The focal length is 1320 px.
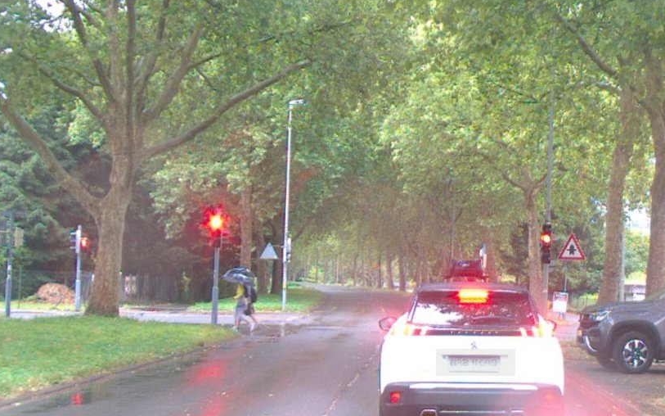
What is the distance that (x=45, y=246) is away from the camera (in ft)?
229

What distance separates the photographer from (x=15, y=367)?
66.7ft

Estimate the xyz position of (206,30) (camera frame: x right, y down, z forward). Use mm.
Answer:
(-3344, -4540, 36620)

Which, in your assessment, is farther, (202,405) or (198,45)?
(198,45)

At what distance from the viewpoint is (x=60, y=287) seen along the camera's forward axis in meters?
68.1

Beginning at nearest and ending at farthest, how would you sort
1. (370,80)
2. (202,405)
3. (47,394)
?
(202,405) < (47,394) < (370,80)

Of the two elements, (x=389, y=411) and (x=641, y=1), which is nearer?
(x=389, y=411)

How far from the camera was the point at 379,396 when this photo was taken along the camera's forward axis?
39.0 ft

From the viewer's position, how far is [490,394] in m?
11.8

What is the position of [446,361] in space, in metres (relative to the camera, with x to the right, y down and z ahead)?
(1.02, 1.31, 11.84)

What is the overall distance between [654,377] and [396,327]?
12.1 m

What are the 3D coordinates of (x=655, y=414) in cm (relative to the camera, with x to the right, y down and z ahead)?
(394, 240, 1576)

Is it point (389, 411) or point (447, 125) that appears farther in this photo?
point (447, 125)

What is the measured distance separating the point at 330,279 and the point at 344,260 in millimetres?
222

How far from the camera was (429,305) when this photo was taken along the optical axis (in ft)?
39.2

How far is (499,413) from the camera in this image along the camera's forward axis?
38.6 ft

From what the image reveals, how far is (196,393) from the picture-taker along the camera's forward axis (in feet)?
61.1

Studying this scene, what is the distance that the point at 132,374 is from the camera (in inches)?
863

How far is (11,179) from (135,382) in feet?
166

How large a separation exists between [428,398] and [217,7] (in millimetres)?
24883

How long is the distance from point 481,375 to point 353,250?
1.57 m

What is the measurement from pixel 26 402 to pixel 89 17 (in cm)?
2585

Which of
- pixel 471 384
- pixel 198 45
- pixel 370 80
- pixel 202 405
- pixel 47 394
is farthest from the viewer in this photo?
pixel 370 80
